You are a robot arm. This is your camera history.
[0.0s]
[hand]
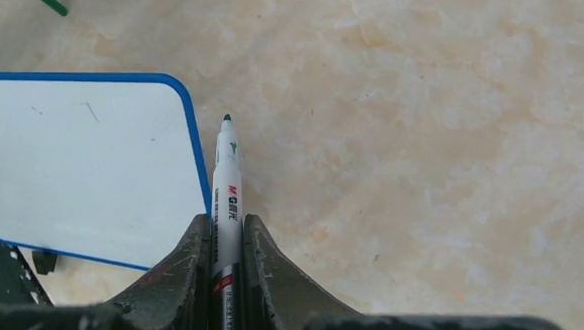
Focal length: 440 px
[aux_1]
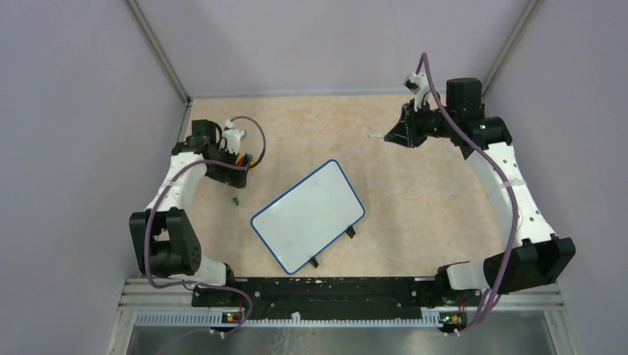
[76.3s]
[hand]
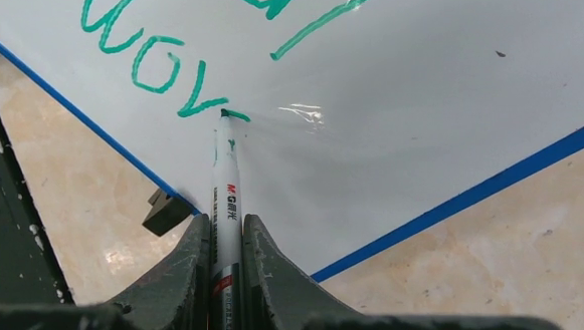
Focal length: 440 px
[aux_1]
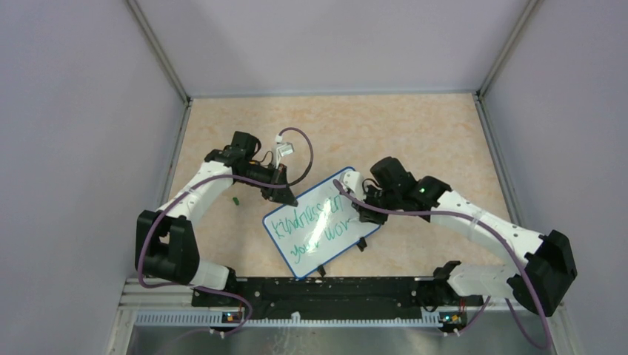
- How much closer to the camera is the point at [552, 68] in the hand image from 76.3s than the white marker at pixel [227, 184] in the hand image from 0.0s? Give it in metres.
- 0.022 metres
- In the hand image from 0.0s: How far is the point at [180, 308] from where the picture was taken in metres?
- 0.071 metres
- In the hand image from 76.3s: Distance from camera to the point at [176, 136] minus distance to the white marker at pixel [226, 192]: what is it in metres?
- 0.057 metres
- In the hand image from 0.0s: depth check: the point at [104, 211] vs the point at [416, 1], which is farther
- The point at [416, 1]
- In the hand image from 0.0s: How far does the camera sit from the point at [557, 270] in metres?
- 0.390 metres
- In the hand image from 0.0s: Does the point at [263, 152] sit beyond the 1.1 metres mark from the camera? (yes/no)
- No
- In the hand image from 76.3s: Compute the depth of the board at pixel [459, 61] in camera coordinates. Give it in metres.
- 0.129 metres
